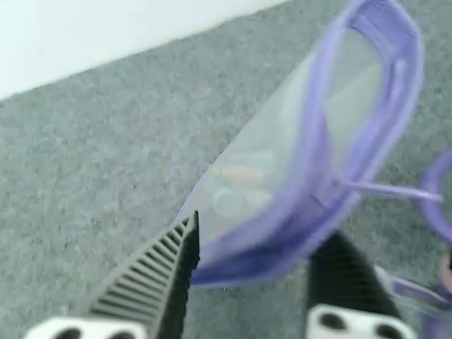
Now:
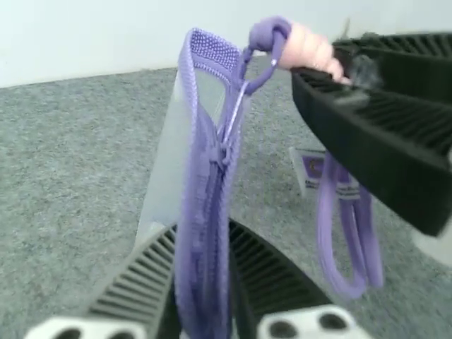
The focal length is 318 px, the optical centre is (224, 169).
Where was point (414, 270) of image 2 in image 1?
out of view
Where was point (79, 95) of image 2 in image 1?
[116, 77]
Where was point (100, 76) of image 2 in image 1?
[132, 55]
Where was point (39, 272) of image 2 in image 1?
[110, 245]
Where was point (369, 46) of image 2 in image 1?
moved
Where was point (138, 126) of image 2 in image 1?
[176, 96]
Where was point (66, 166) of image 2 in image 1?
[116, 146]
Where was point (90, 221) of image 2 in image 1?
[147, 193]
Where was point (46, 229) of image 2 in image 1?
[109, 205]
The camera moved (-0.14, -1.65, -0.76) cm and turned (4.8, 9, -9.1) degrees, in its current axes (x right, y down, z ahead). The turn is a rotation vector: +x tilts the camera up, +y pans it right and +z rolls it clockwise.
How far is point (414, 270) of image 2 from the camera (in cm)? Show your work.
Match in image 1: out of view, so can't triangulate
Estimated depth ≈ 34.4 cm
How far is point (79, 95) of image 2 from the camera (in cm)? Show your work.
Match in image 1: (116, 77)
Lens distortion: small
Without the rotation = (116, 77) rotated by (-4.8, -9, 9.1) degrees = (75, 80)
Shift in y = 80 − 95 = -15 px
Pixels from centre = 80 − 169 = -89 px
Depth = (focal length × move down − pixels from centre × move ahead) / shift = (318 × (-1.65) − (-89) × (-0.76)) / (-15) = (-524.7 − 67.64) / (-15) = -592.34 / (-15) = 39.5 cm
